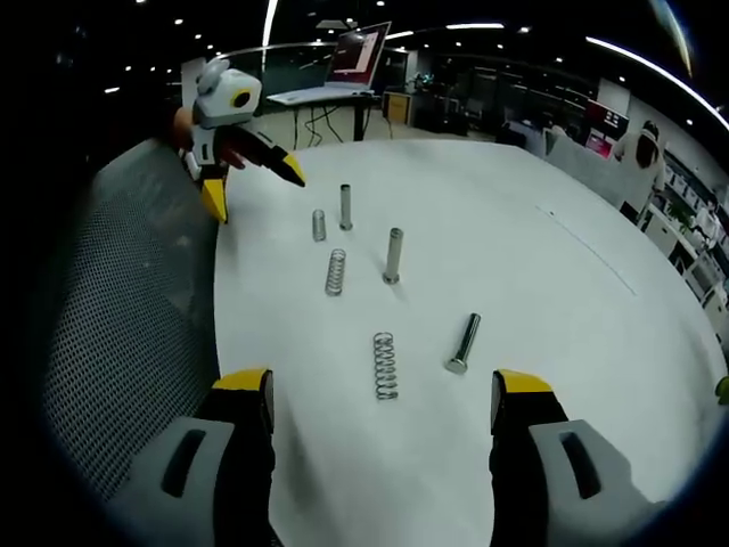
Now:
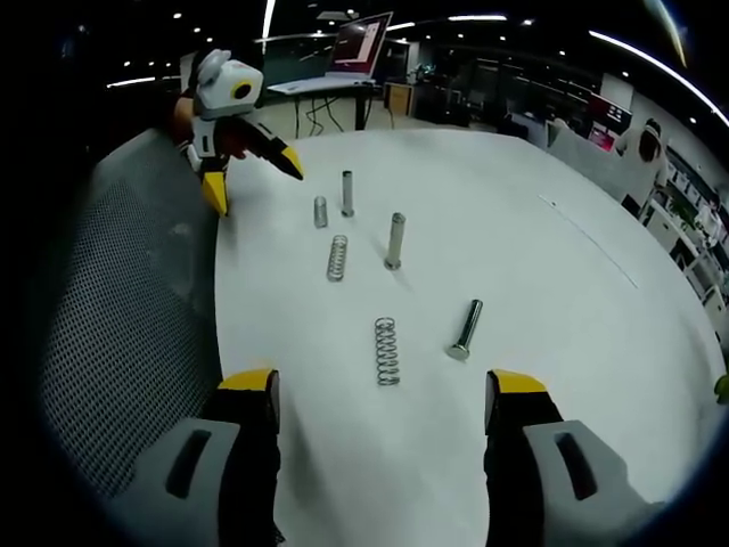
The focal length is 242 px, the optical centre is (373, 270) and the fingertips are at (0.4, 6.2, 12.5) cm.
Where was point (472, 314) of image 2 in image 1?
[470, 328]
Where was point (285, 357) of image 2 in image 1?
[283, 365]
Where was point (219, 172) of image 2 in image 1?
[218, 180]
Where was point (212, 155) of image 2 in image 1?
[211, 163]
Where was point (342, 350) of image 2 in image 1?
[340, 363]
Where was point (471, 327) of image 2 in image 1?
[468, 341]
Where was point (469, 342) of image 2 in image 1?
[467, 356]
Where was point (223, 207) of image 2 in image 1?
[223, 215]
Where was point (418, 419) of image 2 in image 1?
[417, 431]
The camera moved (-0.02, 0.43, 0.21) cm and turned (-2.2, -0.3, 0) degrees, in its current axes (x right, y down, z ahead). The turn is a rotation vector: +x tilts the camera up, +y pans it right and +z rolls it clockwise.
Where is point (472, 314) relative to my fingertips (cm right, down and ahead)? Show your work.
Match in image 1: (470, 328)
Lens distortion: small
With the camera's turn undone = (470, 328) rotated by (2.2, 0.3, 0) degrees = (471, 318)
Shift in y = 318 - 314 = 4 px, too small to triangulate
Depth by eye ≈ 19.2 cm
Right of the camera ≈ 8.5 cm
Down from the camera ≈ 3.7 cm
From the fingertips = (right, down, depth) - fingertips = (8.5, 3.7, 19.2) - (0.4, 6.2, 12.5) = (8.1, -2.5, 6.7) cm
Between the fingers? no
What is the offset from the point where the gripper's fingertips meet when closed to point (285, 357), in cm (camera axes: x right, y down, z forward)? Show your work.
Match in image 1: (283, 365)
Lens distortion: small
With the camera's turn undone = (283, 365) rotated by (2.2, 0.3, 0) degrees = (286, 354)
Shift in y = 354 - 357 = -3 px, too small to triangulate
Depth by eye ≈ 16.9 cm
Right of the camera ≈ -6.8 cm
Down from the camera ≈ 6.7 cm
From the fingertips = (right, down, depth) - fingertips = (-6.8, 6.7, 16.9) - (0.4, 6.2, 12.5) = (-7.2, 0.5, 4.4) cm
Between the fingers? no
